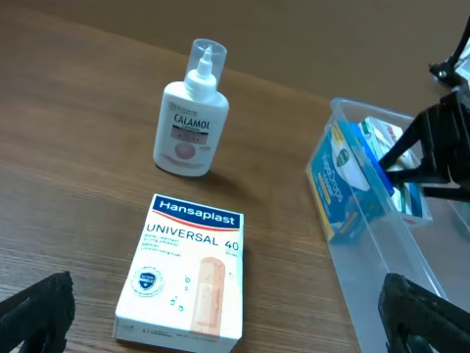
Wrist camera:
How much space is there between your fingertips and the small Calamol bottle? about 0.217 meters
How much more must the gripper move forward for its fingers to be level with the white Hansaplast box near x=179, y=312? about 0.073 meters
Relative to the gripper, how far over to the left or right is the white Hansaplast box? 0.031 meters left
How much higher or lower than the tool line is the white Hansaplast box, as seen by the wrist camera? 0.095 meters down
